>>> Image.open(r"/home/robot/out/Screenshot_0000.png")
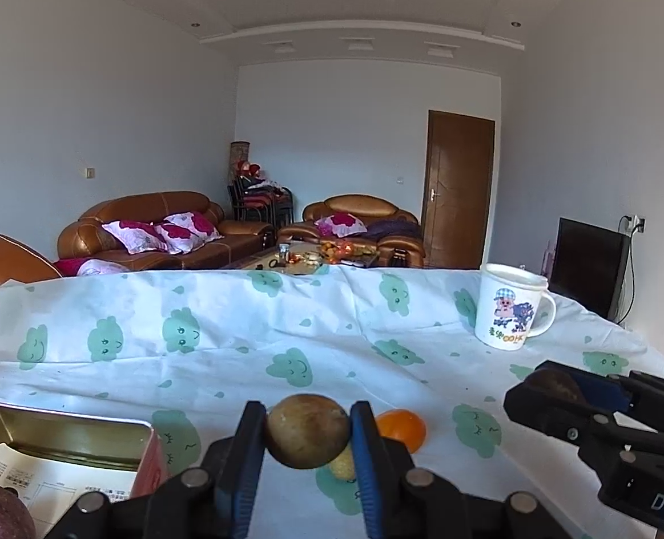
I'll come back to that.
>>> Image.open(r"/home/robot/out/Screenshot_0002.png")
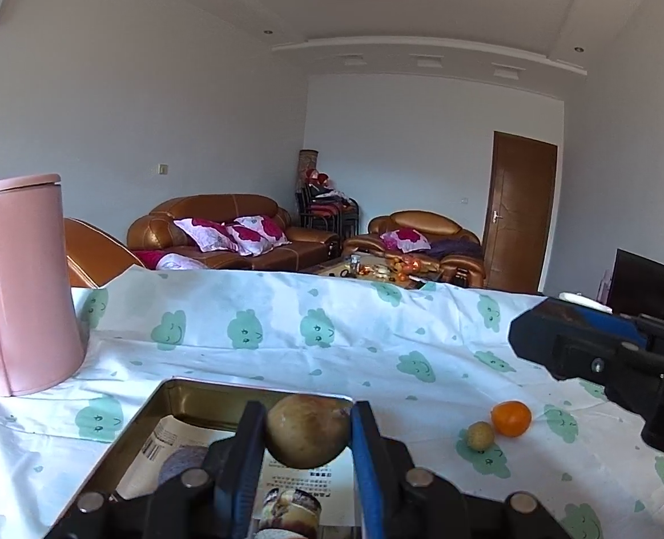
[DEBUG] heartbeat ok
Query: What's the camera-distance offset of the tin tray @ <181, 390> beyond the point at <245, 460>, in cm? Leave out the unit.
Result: 16.5
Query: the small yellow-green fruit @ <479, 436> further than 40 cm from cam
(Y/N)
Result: N
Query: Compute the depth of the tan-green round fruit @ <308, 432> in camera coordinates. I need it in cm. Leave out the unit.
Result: 9.7
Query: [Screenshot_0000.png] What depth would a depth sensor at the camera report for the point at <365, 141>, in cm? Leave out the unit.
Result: 433.0
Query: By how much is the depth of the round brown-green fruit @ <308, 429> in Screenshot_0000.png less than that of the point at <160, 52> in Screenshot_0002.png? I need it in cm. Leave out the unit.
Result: 223.4
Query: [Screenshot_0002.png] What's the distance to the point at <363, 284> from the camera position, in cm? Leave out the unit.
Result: 50.1
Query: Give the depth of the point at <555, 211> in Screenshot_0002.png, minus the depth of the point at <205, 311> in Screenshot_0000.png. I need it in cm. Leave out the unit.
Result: 344.0
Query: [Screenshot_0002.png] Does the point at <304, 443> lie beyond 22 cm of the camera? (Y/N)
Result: N
